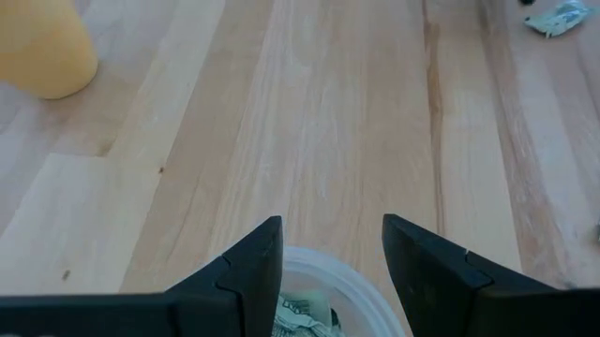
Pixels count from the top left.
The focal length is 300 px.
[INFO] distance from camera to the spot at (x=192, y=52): 265mm
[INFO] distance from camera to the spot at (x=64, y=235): 196mm
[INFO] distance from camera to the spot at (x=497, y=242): 179mm
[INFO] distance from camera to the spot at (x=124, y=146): 224mm
